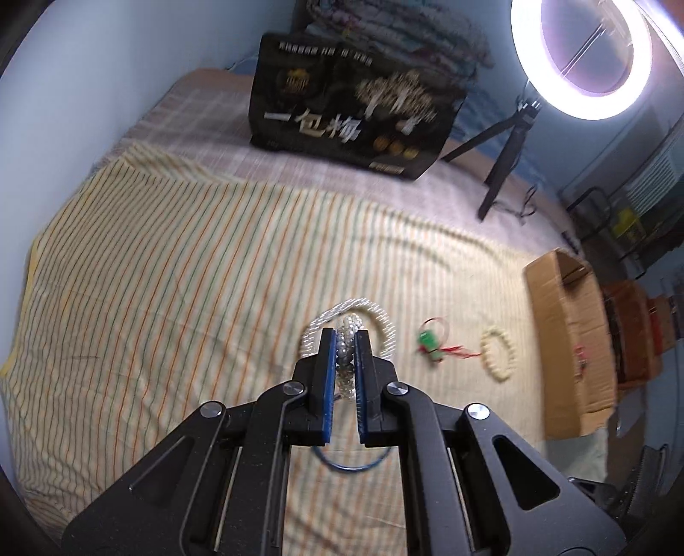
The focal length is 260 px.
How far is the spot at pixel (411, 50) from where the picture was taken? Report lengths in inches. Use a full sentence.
The range from the camera to the spot at pixel (411, 50) is 28.0in.

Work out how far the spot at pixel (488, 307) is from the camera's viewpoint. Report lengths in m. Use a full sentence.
The spot at pixel (488, 307) is at a depth of 0.276m.

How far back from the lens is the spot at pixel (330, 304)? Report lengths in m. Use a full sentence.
The spot at pixel (330, 304) has a depth from the camera of 0.223m.

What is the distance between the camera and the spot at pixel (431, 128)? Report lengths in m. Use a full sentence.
Looking through the camera, the spot at pixel (431, 128) is about 0.274m away.

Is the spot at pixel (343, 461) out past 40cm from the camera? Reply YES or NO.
NO

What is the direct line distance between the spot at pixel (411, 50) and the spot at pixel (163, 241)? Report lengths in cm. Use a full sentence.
The actual distance between the spot at pixel (411, 50) and the spot at pixel (163, 241) is close to 104.4cm.

